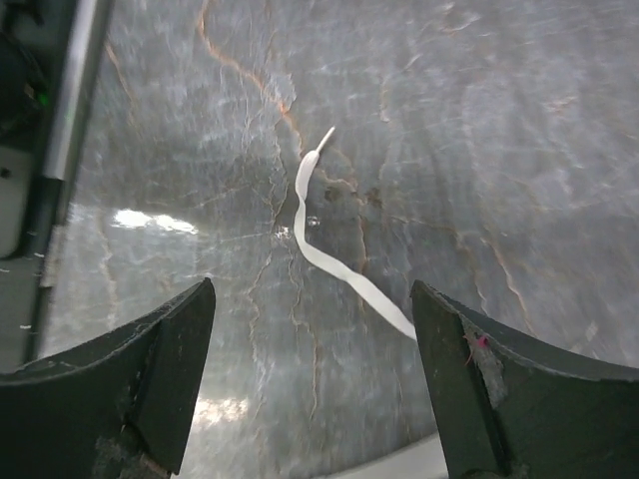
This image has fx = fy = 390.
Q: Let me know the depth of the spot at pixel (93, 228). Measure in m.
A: 0.24
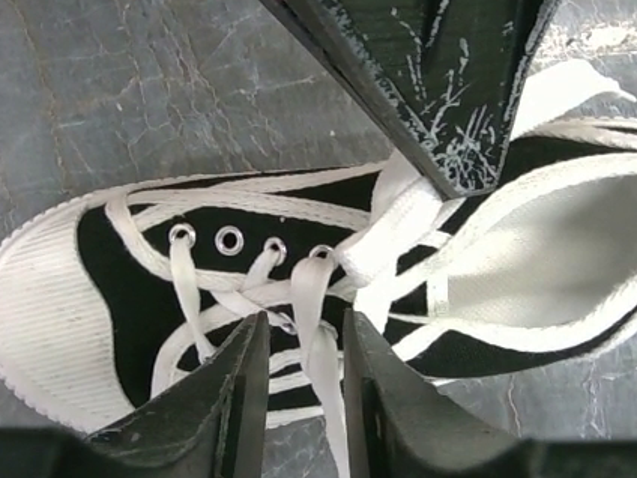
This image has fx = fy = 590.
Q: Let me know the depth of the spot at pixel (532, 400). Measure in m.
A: 0.23
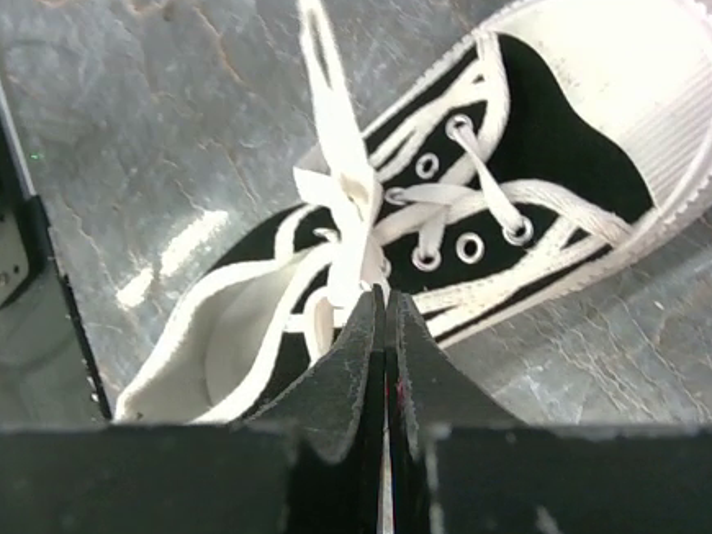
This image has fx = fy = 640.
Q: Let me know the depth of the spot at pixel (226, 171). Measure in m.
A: 0.32
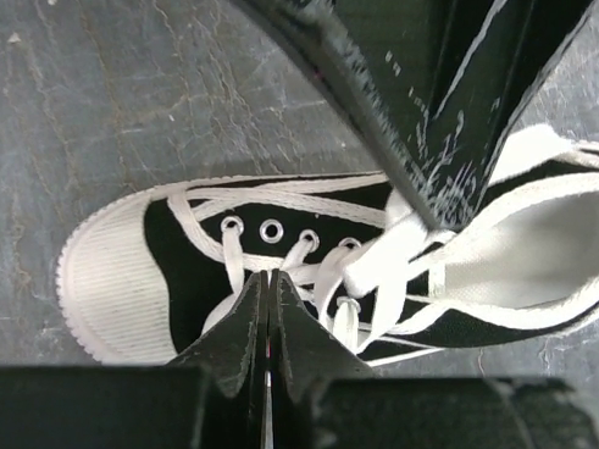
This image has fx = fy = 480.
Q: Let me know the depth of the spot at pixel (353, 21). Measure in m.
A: 0.08
